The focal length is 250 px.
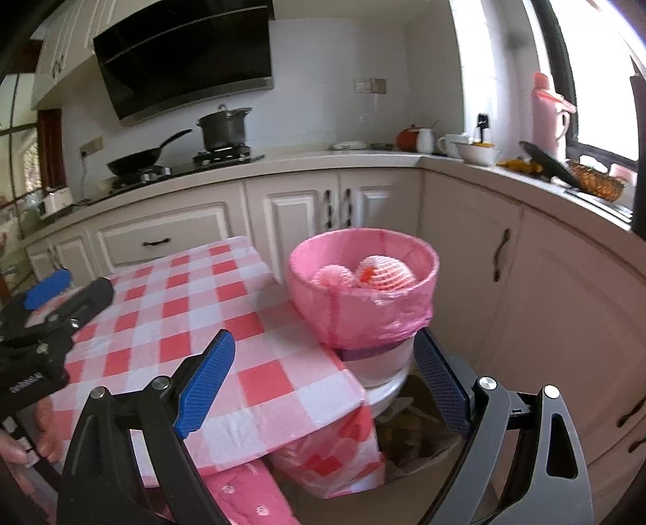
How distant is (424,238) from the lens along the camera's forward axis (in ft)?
2.735

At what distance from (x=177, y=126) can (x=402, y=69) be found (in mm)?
1285

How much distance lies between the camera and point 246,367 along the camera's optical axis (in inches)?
11.27

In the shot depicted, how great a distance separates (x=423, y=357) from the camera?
0.103 meters

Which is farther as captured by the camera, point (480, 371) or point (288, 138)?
point (288, 138)

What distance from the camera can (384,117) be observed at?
115.9 centimetres

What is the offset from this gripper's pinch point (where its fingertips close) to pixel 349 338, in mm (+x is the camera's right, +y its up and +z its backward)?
(30, -55, -178)

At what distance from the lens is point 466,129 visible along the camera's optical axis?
74.8 cm

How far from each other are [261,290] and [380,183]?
0.543 metres

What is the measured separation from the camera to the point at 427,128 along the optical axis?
1016 millimetres

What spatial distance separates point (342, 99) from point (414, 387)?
1.312 meters

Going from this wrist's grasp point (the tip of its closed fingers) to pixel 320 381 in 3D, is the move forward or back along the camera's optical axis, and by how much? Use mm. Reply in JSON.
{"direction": "forward", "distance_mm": 139}

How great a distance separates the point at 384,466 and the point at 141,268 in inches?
29.27

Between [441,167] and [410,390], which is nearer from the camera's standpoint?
[410,390]

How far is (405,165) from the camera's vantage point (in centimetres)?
73.1

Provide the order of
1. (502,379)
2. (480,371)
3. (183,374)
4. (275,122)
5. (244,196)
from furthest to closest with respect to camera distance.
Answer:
(275,122) > (244,196) > (480,371) > (502,379) > (183,374)

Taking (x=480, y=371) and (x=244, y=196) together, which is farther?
(x=244, y=196)

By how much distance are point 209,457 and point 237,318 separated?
22.6cm

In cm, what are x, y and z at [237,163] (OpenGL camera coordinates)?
(-29.0, 34.1, -73.5)

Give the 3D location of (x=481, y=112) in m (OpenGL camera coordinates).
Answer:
(0.632, 0.626, -0.711)

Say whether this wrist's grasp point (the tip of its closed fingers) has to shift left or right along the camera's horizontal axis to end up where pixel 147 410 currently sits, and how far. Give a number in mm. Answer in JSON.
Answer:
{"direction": "left", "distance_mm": 58}

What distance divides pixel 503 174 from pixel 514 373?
1.441 ft

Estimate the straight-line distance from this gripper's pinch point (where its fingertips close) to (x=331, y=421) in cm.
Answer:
15.7

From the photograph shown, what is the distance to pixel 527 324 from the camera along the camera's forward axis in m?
0.379

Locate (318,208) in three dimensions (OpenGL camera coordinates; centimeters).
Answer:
(-2.3, 18.8, -79.0)

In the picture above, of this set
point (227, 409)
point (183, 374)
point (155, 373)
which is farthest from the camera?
point (155, 373)

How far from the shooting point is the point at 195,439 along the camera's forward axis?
19.0cm
